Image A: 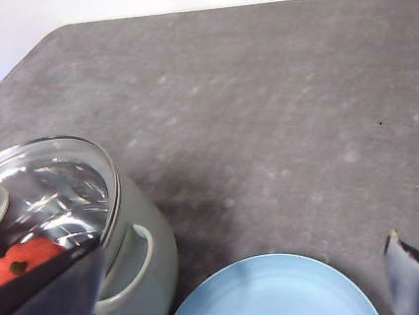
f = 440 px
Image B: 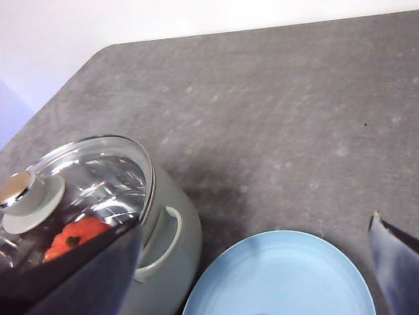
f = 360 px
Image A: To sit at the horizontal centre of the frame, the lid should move right.
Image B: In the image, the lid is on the left.
